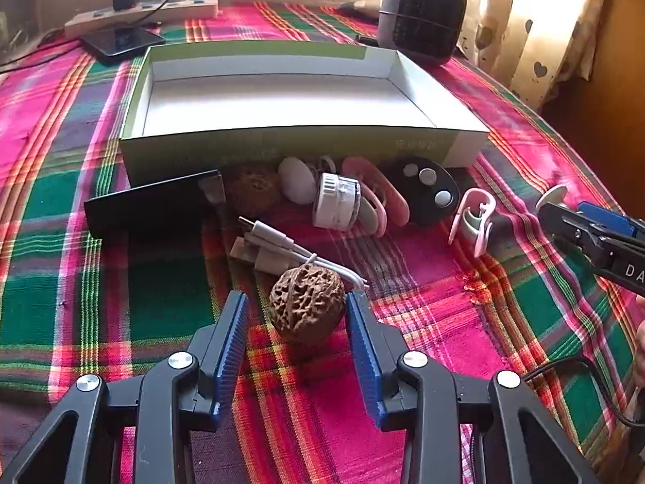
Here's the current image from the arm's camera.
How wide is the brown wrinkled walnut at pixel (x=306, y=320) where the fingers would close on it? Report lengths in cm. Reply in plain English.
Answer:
About 2.7 cm, judging by the image.
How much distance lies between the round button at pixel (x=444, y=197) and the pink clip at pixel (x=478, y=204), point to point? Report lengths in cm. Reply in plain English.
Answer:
It's about 2.9 cm.
